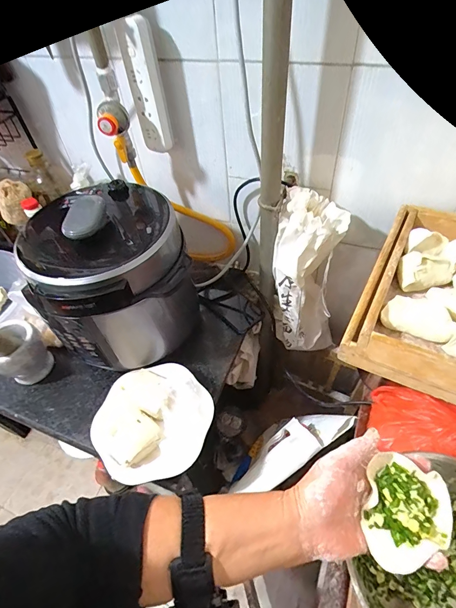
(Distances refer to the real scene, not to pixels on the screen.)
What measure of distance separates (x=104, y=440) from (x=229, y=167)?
538mm

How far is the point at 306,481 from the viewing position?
0.318 metres

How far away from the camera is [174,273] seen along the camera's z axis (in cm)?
54.8

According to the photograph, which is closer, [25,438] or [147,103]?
[147,103]

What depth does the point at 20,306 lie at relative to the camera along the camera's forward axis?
2.257 feet

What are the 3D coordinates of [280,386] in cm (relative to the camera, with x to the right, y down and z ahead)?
(16.1, 25.7, 105.0)

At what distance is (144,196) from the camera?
0.653 m

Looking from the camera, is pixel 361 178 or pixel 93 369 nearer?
pixel 361 178

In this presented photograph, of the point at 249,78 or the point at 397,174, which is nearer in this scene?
the point at 249,78

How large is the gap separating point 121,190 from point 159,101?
0.526ft

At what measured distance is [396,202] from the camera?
24.46 inches

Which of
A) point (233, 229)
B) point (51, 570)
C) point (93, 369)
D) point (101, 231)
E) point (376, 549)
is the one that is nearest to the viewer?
point (51, 570)

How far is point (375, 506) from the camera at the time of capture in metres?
0.326

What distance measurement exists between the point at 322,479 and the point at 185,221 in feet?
2.207

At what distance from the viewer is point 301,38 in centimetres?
45.9

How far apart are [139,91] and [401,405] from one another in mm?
633

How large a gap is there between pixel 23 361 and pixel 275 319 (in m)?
0.511

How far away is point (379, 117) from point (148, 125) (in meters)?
0.378

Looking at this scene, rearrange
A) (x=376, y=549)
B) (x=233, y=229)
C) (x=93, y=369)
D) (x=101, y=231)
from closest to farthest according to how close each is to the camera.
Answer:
1. (x=376, y=549)
2. (x=101, y=231)
3. (x=93, y=369)
4. (x=233, y=229)

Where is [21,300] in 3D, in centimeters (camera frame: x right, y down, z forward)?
(-40.3, -0.7, 66.2)

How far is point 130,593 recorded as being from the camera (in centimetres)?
29.1

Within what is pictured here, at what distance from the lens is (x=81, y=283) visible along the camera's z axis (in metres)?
0.479

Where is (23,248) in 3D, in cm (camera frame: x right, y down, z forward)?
(-41.8, -11.3, 69.3)
